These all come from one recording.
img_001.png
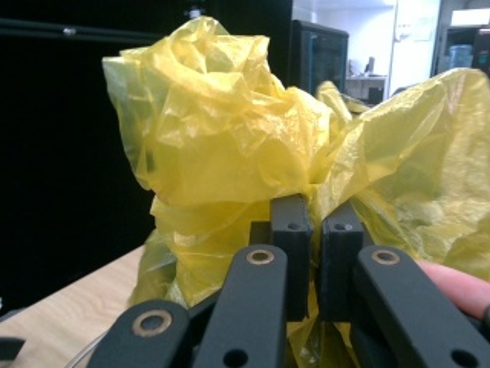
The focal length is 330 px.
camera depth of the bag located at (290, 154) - 9.6 cm
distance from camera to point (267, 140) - 9.4 cm
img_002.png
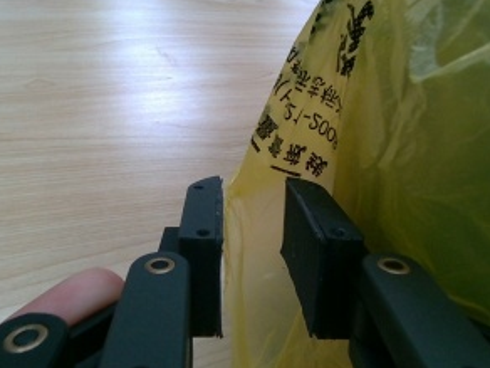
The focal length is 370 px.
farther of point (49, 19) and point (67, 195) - point (49, 19)
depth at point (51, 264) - 17.4 cm
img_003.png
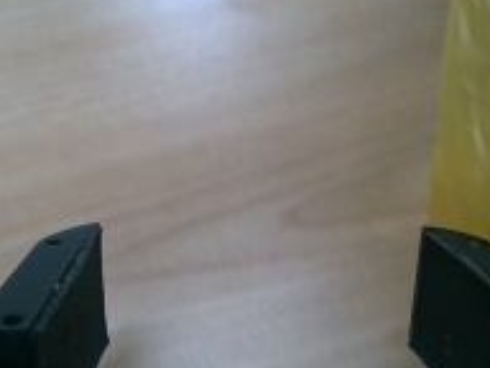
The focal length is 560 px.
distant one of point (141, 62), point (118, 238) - point (141, 62)
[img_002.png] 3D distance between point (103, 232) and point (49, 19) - 25.1 cm
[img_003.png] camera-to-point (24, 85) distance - 15.5 cm
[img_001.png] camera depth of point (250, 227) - 10.1 cm
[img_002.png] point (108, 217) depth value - 20.0 cm
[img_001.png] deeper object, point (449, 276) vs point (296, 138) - point (296, 138)
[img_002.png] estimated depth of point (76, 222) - 19.3 cm
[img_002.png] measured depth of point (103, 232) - 19.3 cm
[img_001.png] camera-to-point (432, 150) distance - 10.2 cm
